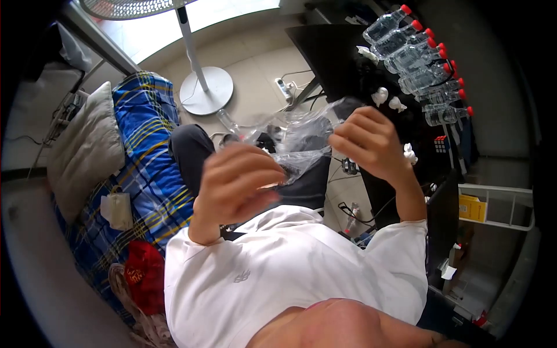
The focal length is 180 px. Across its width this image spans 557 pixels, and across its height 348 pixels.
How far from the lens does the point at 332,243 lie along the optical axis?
1.408 ft

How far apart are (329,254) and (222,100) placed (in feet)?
3.394

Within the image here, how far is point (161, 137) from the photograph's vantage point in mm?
538

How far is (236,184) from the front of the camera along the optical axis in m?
0.178

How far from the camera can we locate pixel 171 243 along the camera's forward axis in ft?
1.145

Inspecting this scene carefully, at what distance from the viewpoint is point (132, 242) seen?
53.7 centimetres

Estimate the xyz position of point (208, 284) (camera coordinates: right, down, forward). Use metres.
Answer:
(-0.118, 0.178, 0.271)

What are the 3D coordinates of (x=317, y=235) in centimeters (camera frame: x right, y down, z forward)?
(12.3, 13.9, 47.5)

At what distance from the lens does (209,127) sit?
102.4 centimetres

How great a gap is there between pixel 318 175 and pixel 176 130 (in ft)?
1.615

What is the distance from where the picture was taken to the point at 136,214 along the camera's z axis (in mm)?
555

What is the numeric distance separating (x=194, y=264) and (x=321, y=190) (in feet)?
1.569

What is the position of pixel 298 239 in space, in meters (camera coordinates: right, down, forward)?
(0.068, 0.145, 0.465)

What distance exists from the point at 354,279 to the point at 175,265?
13.78 inches

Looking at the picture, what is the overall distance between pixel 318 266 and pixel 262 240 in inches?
6.95

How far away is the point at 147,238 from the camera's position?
1.827 feet

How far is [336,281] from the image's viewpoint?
0.270 m
